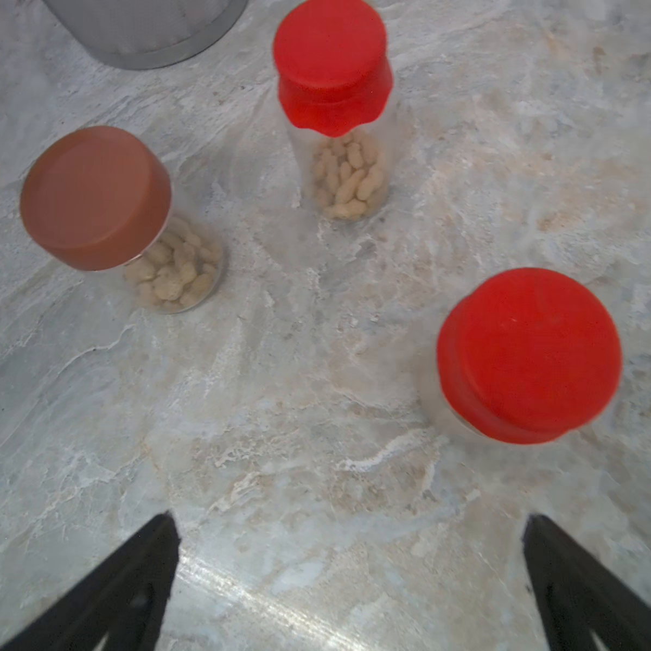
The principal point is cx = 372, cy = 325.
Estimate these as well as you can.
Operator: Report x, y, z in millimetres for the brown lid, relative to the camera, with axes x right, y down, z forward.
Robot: (-152, -74, 216)
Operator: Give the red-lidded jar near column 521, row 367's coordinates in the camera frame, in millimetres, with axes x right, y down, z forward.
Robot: (66, 16, 145)
